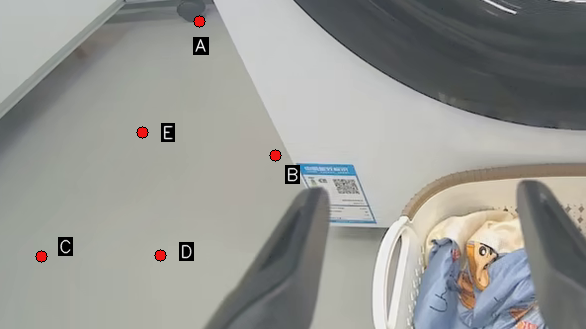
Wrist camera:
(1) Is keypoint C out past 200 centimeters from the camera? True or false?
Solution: False
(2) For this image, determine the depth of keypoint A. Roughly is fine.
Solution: 120 centimeters
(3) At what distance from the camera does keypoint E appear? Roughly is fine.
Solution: 94 centimeters
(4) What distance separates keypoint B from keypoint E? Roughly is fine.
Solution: 28 centimeters
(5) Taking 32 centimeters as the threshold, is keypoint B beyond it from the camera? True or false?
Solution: True
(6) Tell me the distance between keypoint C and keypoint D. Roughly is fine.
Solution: 19 centimeters
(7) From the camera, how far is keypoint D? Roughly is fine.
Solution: 71 centimeters
